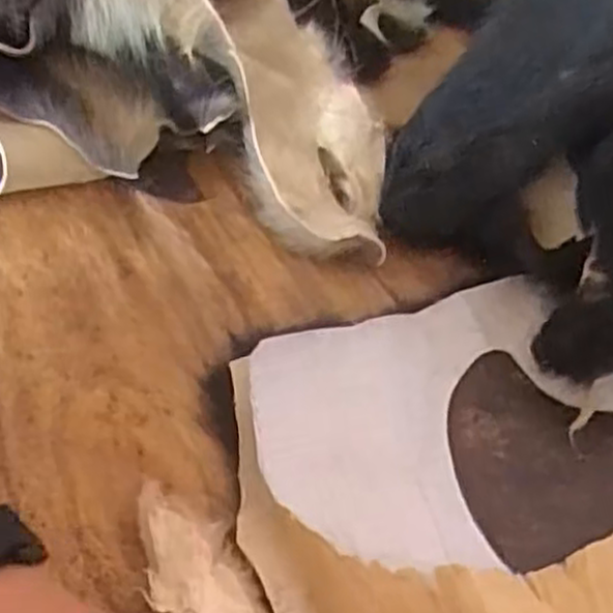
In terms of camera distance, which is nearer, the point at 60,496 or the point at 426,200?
the point at 60,496

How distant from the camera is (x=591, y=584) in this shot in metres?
0.33

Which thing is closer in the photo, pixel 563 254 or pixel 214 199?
pixel 563 254

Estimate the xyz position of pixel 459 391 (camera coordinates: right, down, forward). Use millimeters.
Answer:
(74, 42, 395)

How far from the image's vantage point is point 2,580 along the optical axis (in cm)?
24.1

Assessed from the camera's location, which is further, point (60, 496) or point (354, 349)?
point (354, 349)

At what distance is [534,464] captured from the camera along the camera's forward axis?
0.37 m

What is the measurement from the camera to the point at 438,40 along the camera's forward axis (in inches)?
23.46

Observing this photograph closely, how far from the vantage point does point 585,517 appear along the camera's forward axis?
13.86 inches

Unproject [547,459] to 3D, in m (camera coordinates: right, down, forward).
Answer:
(0.110, 0.070, 0.372)

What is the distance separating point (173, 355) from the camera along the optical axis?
1.306 feet

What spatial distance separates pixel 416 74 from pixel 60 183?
10.92 inches

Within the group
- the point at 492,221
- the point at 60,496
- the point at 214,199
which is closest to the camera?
the point at 60,496

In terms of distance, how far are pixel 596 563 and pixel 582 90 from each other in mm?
216

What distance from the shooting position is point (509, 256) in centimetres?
43.7

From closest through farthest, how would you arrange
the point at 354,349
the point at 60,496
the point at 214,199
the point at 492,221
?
the point at 60,496
the point at 354,349
the point at 492,221
the point at 214,199

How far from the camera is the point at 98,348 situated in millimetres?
396

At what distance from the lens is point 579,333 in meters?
0.39

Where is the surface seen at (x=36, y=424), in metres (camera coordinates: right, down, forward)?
(-0.126, 0.055, 0.365)

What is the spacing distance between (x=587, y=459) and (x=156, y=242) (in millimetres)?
251

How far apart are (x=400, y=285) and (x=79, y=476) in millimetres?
202

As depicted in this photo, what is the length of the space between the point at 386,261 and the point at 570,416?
128 mm

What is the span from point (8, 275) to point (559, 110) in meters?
0.30
